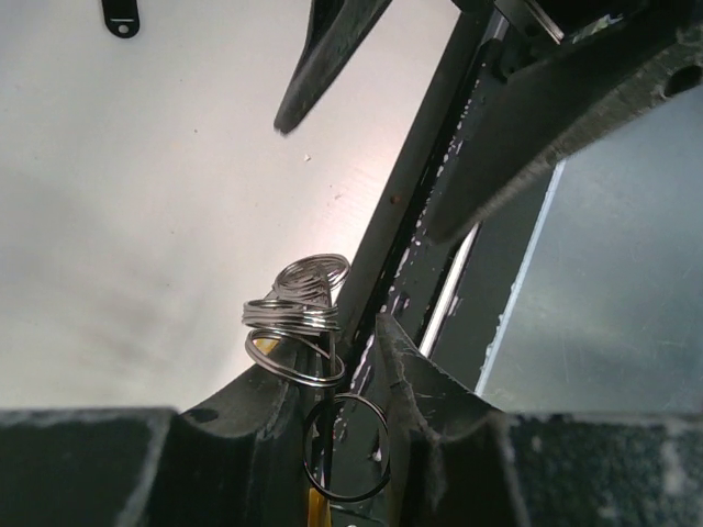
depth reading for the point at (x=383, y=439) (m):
0.070
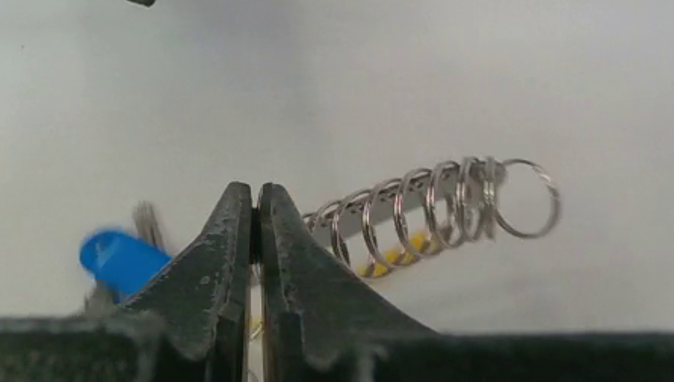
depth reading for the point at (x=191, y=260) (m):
0.097
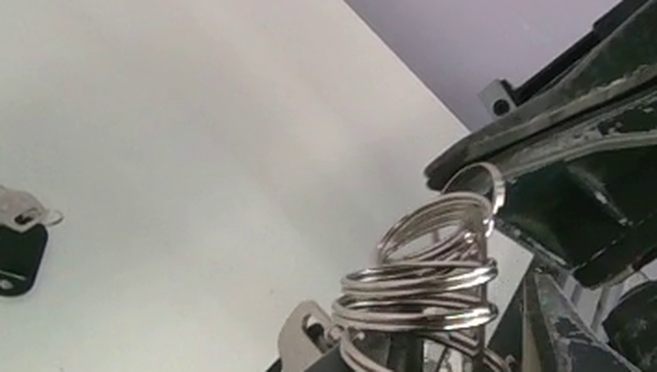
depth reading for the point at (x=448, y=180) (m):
0.190
